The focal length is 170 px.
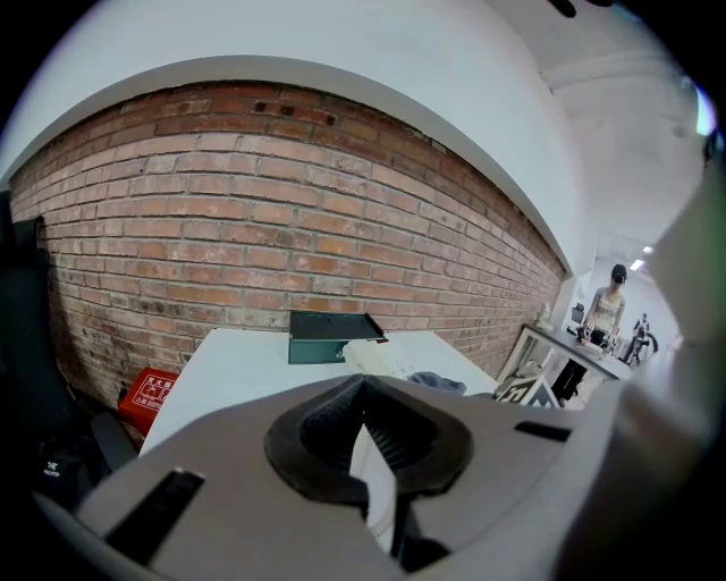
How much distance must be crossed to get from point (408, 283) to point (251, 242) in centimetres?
50.5

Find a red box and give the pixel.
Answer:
(146,390)

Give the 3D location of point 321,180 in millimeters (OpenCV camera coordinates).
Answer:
(-110, -290, 403)

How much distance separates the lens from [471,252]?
0.657 meters

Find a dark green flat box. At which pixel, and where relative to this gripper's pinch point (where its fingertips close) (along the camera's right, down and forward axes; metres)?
(330, 337), offset (-0.087, 0.062, 0.294)

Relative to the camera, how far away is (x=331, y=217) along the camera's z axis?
0.442 m

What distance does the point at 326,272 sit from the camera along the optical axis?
48.4cm

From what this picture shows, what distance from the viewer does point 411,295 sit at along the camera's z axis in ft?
2.006

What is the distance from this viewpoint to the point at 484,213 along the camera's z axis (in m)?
0.625

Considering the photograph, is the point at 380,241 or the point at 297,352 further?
the point at 380,241

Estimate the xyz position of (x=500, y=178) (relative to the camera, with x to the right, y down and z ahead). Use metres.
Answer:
(0.539, -0.437, 0.492)

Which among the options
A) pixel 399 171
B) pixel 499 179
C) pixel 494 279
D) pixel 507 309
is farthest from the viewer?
pixel 507 309

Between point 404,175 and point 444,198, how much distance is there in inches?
6.97

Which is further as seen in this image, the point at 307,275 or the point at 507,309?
the point at 507,309

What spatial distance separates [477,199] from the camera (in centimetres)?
58.6

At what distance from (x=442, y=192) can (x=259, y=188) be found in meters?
0.580

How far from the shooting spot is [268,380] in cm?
31.5

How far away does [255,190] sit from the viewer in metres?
0.356

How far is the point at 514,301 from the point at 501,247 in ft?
1.567
